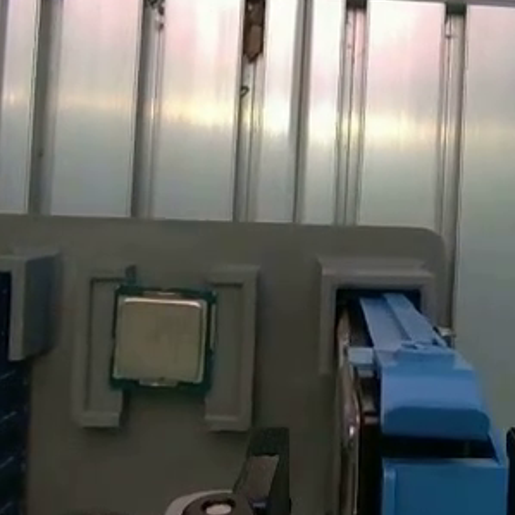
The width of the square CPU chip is 3.5 cm.
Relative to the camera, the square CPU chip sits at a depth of 24.5 cm.
